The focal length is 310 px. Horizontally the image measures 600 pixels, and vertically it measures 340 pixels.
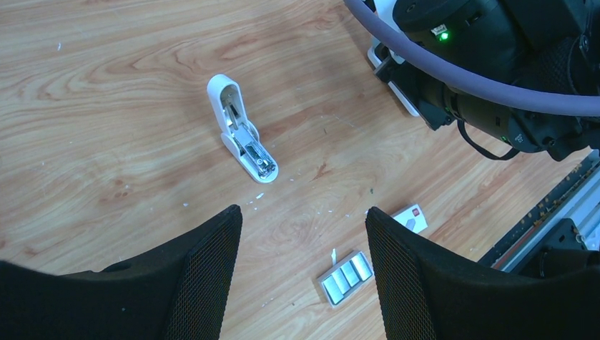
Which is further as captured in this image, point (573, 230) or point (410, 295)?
point (573, 230)

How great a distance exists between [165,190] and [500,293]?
278 millimetres

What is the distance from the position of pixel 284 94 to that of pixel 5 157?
24.6 cm

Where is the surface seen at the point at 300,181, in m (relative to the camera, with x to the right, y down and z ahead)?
(0.000, 0.012, 0.328)

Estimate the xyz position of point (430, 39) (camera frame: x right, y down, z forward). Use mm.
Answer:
(66, -66, 155)

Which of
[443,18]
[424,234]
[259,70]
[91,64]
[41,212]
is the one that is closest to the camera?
[443,18]

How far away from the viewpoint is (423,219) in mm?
358

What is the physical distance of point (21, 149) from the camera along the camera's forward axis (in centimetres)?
24.6

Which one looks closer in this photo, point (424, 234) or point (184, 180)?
point (184, 180)

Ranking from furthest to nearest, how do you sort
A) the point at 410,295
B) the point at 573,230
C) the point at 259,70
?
the point at 573,230, the point at 259,70, the point at 410,295

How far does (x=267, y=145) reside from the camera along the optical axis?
0.322 metres

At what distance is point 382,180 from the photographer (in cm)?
36.6

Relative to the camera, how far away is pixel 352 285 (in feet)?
1.050

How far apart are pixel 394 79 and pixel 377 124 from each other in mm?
121

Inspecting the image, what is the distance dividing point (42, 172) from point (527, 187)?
0.593 metres

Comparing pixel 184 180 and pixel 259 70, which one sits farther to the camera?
pixel 259 70

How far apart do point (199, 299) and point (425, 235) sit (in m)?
0.339

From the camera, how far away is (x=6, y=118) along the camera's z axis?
0.247 metres

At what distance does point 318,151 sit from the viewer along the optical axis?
34.3cm

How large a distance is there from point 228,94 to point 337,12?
0.218m

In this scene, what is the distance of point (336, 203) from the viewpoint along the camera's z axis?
1.112 feet

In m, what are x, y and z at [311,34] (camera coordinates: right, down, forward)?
(0.014, -0.161, 0.367)

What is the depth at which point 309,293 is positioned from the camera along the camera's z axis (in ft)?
1.017
